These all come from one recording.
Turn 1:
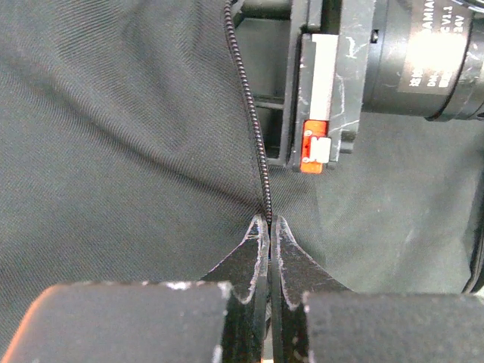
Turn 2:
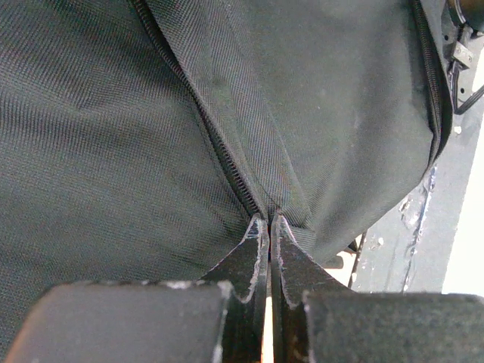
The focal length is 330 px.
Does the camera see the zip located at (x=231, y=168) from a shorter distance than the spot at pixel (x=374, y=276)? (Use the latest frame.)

Yep

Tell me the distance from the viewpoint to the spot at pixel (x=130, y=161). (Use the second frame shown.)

15 cm, roughly.

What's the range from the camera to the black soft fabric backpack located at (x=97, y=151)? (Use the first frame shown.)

The depth is 17 cm.

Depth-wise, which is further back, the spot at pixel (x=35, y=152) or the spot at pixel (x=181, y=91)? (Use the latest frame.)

The spot at pixel (x=181, y=91), by depth.

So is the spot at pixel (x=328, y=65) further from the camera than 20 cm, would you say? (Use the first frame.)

Nope

